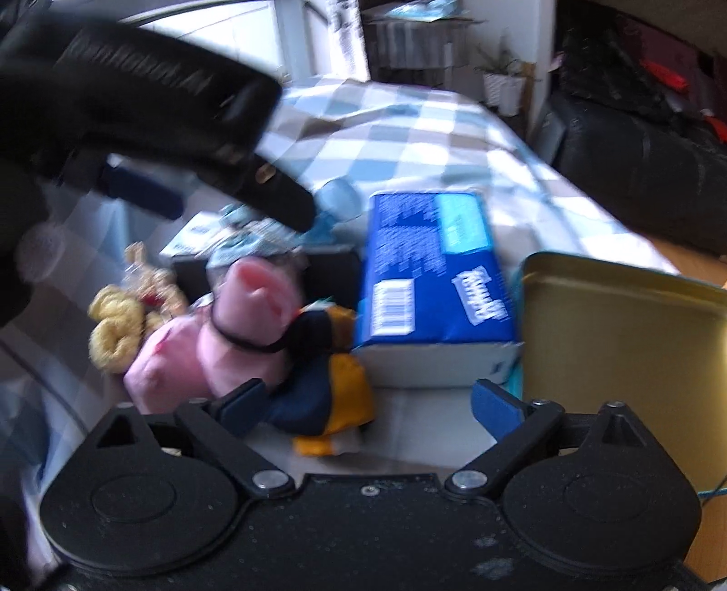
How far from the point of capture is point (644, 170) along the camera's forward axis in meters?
0.696

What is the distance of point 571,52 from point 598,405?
3.795 ft

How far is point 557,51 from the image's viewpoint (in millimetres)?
795

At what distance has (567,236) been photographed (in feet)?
1.115

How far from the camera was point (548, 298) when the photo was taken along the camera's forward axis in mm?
265

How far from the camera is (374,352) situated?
0.192 metres

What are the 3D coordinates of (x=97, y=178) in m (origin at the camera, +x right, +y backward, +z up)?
(-0.137, -0.120, 0.061)

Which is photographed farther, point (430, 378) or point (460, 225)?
point (460, 225)

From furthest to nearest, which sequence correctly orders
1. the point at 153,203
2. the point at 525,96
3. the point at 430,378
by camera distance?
1. the point at 525,96
2. the point at 430,378
3. the point at 153,203

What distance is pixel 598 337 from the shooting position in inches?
9.25

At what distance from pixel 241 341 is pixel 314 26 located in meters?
1.401

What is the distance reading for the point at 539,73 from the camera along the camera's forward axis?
2.901 feet

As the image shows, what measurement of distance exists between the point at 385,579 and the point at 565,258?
0.290 meters

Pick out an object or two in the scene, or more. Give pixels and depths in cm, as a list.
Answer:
- Tempo pack (432, 273): 21.3 cm
- pink socks (236, 328): 16.2 cm
- navy-and-yellow sock (327, 387): 18.0 cm

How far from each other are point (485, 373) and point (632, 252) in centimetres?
27.4

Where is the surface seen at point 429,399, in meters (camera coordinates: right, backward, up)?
(0.039, -0.220, -0.067)

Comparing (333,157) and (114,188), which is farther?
(333,157)

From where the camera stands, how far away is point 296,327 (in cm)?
18.8
